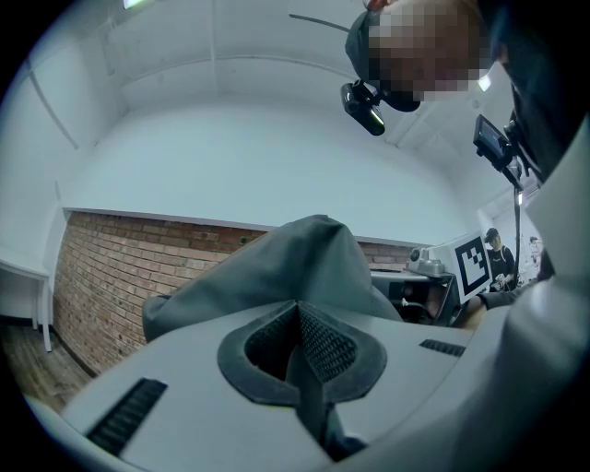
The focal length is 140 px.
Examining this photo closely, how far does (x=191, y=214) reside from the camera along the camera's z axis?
65.4cm

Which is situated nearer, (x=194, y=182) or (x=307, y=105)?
(x=194, y=182)

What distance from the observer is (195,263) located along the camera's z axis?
0.698 m

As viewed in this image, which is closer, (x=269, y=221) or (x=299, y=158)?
(x=269, y=221)

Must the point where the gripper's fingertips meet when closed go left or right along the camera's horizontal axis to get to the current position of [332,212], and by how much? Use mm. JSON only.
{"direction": "right", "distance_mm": 224}

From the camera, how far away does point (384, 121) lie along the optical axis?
4.504 feet

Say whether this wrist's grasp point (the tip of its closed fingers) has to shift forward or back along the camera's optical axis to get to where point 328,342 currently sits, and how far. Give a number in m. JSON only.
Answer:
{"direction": "back", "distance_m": 0.039}

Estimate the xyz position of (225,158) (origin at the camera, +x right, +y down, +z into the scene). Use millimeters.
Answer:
(-472, -522, 825)

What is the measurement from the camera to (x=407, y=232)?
3.047ft

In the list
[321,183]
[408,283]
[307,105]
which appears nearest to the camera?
[408,283]

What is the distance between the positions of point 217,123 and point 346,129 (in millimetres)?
1290

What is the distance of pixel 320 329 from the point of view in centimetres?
7.8

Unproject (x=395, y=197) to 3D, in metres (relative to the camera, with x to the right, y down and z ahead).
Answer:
(0.873, -0.320, 1.039)

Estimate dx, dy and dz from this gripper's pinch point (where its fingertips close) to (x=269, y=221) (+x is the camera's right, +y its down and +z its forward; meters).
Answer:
(-0.140, -0.121, 0.618)

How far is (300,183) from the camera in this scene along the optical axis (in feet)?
2.834

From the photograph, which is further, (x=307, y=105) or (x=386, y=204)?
(x=307, y=105)

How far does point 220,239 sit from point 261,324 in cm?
81.9

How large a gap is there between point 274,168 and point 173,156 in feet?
2.569

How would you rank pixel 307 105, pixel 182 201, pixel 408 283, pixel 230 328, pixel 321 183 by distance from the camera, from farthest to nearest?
pixel 307 105
pixel 321 183
pixel 182 201
pixel 408 283
pixel 230 328

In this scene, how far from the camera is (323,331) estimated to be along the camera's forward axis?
76 millimetres

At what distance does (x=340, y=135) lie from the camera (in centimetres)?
118.2

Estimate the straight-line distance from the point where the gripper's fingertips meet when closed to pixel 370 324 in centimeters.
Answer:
5.6

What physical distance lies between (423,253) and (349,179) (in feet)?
3.163

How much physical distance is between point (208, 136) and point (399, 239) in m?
1.665

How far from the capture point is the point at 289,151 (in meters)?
0.950

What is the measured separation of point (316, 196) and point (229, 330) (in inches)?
33.78

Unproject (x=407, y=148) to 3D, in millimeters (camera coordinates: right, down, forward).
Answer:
(1663, -1259, 1516)
